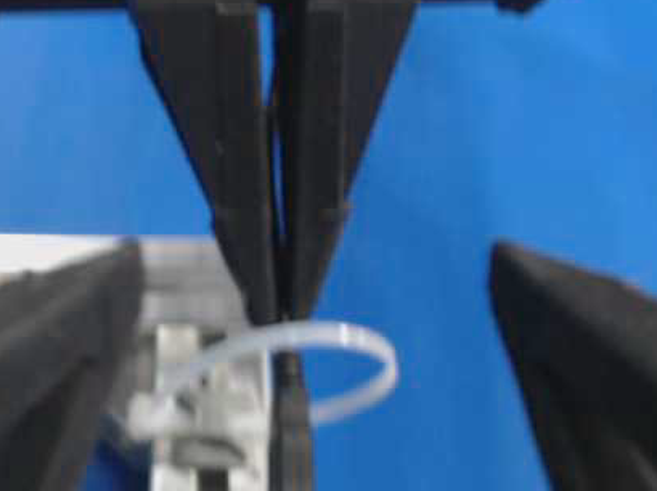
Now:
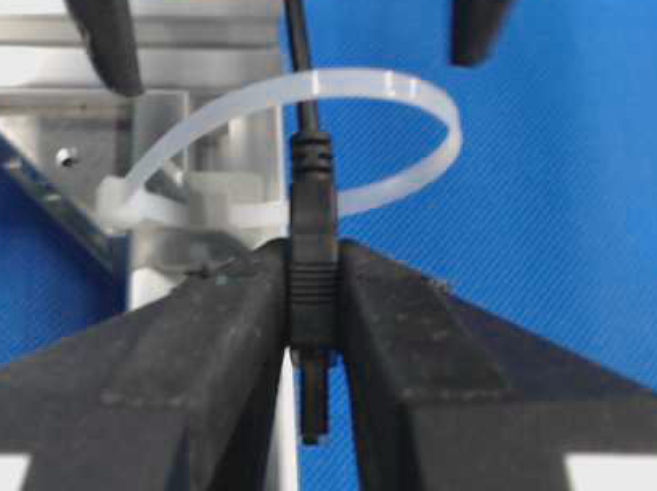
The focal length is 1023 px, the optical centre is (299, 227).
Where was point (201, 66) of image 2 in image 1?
[205, 306]
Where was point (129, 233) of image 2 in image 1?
[152, 438]
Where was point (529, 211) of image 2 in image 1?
[464, 416]
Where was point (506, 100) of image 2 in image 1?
[447, 326]
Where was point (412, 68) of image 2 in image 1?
[372, 300]
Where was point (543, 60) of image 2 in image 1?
[476, 293]
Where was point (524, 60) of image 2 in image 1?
[461, 293]
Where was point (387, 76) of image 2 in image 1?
[343, 327]
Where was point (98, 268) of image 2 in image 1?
[123, 462]
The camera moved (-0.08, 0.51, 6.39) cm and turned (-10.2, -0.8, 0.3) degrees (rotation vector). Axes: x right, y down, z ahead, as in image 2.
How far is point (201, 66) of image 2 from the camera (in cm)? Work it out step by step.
Match in image 1: (205, 306)
Lens distortion: small
Corrected for the turn = (205, 306) rotated by (10.2, 0.8, -0.3) degrees = (219, 124)
Disparity in y = 124 − 66 = 58 px
Pixels from centre = 124 − 227 = -103 px
Depth = (focal length × move down − pixels from centre × move ahead) / disparity = (1023 × 0.51 − (-103) × 6.39) / 58 = (521.73 − (-658.17)) / 58 = 1179.9 / 58 = 20.3 cm
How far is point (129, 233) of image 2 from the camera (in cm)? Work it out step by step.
Match in image 1: (152, 438)
Lens distortion: small
Corrected for the turn = (152, 438) rotated by (10.2, 0.8, -0.3) degrees = (170, 253)
Disparity in x = 170 − 129 = 41 px
Pixels from centre = 170 − 299 = -129 px
Depth = (focal length × move right − pixels from centre × move ahead) / disparity = (1023 × (-0.08) − (-129) × 6.39) / 41 = (-81.84 − (-824.31)) / 41 = 742.47 / 41 = 18.1 cm
